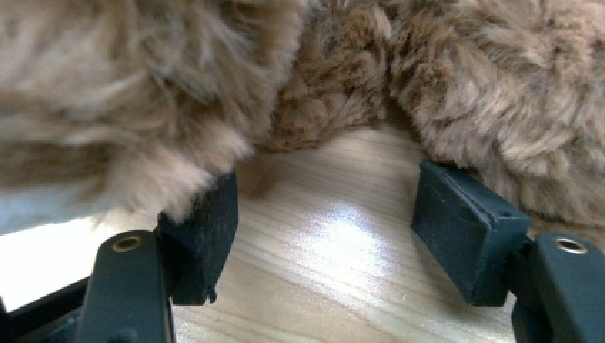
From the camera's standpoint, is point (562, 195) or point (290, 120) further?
point (290, 120)

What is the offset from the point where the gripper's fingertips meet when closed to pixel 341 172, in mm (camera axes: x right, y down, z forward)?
(6, -6, 2)

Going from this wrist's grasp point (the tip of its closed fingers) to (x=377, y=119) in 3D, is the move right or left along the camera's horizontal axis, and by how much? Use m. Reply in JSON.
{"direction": "right", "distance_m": 0.022}

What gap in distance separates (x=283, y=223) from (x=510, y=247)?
65 mm

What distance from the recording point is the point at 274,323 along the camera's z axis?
9.1 cm

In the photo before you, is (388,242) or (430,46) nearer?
(430,46)

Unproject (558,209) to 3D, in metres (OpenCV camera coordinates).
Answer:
(0.055, 0.008, 0.066)

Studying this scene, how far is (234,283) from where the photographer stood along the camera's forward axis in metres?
0.096

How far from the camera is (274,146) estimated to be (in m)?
0.101

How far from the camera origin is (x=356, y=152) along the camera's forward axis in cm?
11.9

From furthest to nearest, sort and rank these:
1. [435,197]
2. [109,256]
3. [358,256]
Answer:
[358,256], [435,197], [109,256]

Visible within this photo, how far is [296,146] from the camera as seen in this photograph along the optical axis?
108 mm

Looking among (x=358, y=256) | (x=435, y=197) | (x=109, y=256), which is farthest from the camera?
(x=358, y=256)

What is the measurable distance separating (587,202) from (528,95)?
25 millimetres

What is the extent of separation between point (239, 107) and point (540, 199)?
2.67 inches

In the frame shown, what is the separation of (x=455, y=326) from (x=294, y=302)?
4.8cm

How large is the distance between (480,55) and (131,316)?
8.3cm

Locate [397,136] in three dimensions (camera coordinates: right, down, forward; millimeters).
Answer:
(37, -14, 122)

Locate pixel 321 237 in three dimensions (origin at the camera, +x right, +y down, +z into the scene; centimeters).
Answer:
(0.7, 2.2, 10.3)

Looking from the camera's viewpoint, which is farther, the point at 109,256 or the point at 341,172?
the point at 341,172

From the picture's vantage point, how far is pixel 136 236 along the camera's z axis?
2.51 inches

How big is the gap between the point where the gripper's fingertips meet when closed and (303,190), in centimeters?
0.9

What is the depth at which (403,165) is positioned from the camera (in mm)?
116

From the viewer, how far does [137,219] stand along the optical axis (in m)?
0.105

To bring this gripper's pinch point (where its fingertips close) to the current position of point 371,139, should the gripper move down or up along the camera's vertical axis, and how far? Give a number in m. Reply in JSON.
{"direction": "up", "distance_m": 0.019}

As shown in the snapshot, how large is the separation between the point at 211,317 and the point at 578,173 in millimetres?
97

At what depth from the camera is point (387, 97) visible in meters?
0.103
